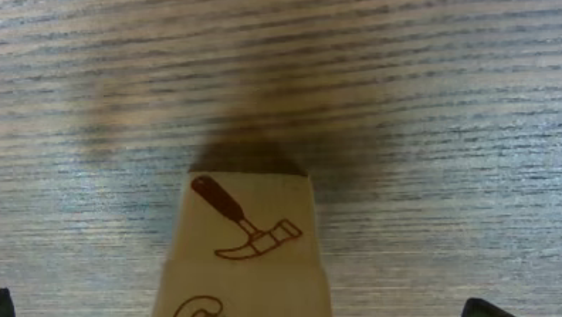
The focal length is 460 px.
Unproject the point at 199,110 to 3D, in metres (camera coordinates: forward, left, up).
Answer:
(0.099, 0.018, 0.010)

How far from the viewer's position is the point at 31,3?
8.4 cm

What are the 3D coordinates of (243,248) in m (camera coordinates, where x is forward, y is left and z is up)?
(0.088, 0.007, -0.017)

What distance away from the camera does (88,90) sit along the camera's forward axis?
9.5 cm

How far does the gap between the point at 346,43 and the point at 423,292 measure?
0.260 ft

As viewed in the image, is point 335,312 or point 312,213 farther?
point 335,312

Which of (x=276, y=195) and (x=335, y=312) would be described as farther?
(x=335, y=312)

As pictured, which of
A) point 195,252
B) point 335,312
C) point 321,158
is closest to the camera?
point 195,252

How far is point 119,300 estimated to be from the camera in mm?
136

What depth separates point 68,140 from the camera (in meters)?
0.10

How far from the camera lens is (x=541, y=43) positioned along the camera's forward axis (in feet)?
0.30

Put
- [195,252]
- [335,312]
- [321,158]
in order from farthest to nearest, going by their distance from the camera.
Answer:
[335,312] → [321,158] → [195,252]

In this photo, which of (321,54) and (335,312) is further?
(335,312)

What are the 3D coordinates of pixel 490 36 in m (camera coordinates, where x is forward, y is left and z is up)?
(0.091, -0.040, 0.023)

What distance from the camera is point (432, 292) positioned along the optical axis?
135 mm

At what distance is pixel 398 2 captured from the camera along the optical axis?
0.285 feet

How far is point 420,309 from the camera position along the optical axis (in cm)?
13.9

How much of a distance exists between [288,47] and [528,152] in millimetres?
59

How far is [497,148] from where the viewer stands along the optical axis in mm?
107

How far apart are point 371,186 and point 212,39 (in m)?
0.05

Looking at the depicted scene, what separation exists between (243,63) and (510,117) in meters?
0.06
